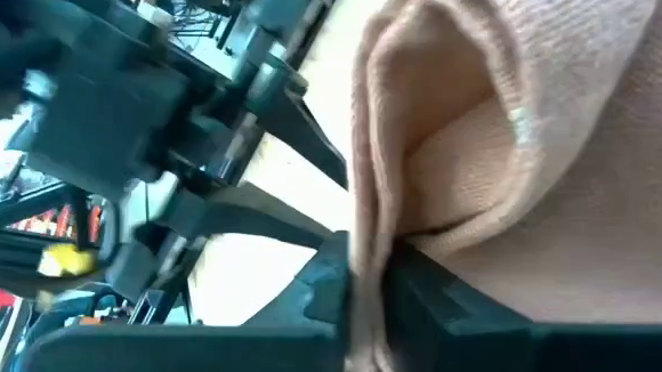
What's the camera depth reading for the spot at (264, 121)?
I'd say 17.0 cm.
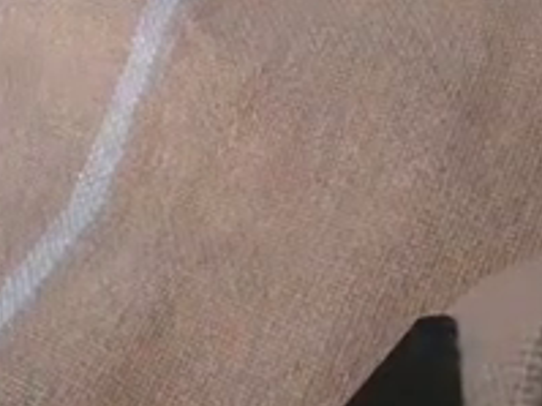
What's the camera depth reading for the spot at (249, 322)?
I'd say 16.7 cm.
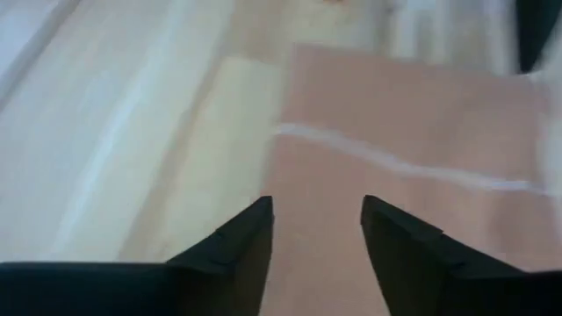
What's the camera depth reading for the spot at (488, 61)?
I'd say 25.6 cm.
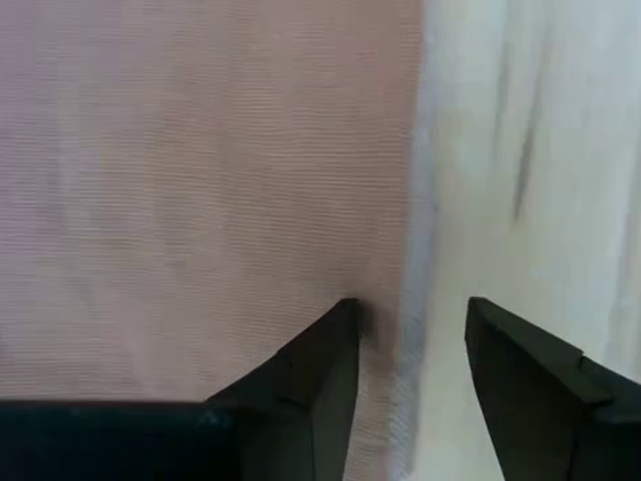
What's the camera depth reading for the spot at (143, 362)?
I'd say 13.2 cm.
